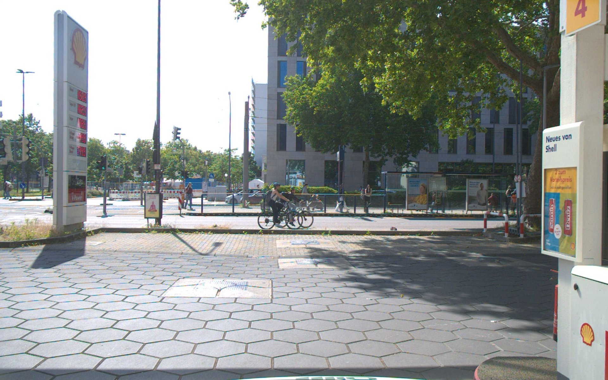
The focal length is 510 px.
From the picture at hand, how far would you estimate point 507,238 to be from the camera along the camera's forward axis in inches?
584

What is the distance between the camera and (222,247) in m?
12.9

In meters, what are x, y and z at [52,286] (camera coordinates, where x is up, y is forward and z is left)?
(-1.41, 7.62, 3.82)

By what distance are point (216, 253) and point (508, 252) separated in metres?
7.05

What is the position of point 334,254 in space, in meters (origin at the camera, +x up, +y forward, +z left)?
(-1.53, 12.24, -0.61)

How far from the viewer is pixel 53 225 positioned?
1401 cm

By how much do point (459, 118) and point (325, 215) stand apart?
30.1 feet

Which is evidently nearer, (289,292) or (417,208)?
(289,292)

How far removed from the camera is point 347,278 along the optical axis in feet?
29.8

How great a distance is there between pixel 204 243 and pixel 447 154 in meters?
58.2

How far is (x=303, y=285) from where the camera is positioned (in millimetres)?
8321

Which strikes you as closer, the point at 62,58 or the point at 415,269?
the point at 415,269

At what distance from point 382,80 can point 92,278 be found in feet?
71.3

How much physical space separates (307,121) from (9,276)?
4439 cm

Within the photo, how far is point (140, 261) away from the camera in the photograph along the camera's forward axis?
33.9 ft

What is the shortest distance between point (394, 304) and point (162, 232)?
1031cm

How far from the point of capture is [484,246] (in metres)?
13.7

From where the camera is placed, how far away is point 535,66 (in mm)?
20789

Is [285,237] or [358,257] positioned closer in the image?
[358,257]

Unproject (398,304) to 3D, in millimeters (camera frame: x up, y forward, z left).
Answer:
(-1533, 7012, -1223)

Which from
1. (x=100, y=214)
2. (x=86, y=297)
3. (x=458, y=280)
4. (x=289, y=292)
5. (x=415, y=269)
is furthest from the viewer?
(x=100, y=214)

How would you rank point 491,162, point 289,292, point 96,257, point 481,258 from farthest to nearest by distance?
1. point 491,162
2. point 481,258
3. point 96,257
4. point 289,292

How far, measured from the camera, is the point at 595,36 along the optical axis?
3464 millimetres
